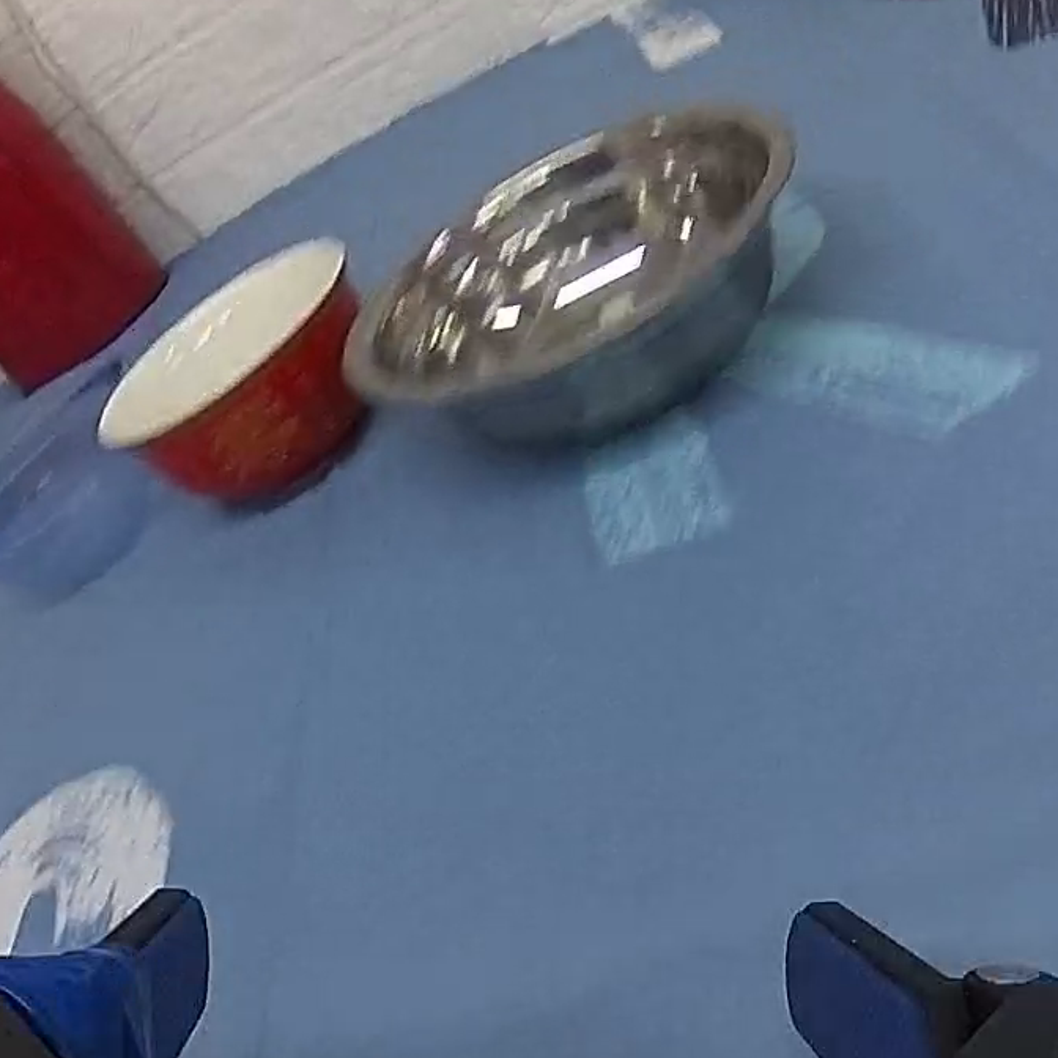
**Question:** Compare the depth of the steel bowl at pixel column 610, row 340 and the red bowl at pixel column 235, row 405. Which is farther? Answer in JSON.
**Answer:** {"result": "red bowl"}

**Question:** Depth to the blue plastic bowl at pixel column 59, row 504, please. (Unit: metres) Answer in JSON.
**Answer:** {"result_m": 0.430}

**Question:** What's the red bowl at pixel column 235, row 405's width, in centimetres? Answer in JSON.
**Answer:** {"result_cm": 8.7}

